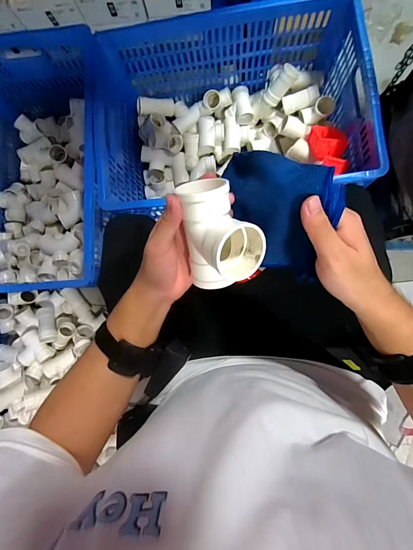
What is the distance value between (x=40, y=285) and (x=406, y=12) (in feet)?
5.00

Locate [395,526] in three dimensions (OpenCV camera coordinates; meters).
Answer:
(0.117, 0.156, 0.203)

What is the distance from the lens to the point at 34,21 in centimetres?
80.5

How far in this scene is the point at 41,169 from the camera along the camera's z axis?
1055mm

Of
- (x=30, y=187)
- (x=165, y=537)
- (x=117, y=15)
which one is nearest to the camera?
(x=165, y=537)

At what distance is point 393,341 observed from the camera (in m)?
0.29

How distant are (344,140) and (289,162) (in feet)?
2.20

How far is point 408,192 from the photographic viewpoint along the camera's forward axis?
0.83 metres

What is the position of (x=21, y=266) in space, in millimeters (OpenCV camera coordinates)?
(-586, -29, 971)

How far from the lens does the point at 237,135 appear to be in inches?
39.07

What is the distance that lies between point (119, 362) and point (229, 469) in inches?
6.49

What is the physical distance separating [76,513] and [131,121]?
1.02 meters

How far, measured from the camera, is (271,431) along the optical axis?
0.29 m

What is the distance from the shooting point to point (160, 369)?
14.66 inches

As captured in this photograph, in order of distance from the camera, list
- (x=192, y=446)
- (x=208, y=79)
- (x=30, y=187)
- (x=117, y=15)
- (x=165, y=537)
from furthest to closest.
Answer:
(x=30, y=187) > (x=208, y=79) > (x=117, y=15) > (x=192, y=446) > (x=165, y=537)

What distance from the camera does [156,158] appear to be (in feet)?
3.34

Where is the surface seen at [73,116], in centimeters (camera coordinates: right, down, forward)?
(-43.7, -52.0, 97.9)

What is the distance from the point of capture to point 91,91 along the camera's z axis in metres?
0.72

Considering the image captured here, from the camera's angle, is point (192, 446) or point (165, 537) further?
point (192, 446)

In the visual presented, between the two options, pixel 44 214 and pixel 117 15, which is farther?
pixel 44 214

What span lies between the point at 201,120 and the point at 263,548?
1.07 metres

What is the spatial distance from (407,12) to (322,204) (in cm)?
121.8
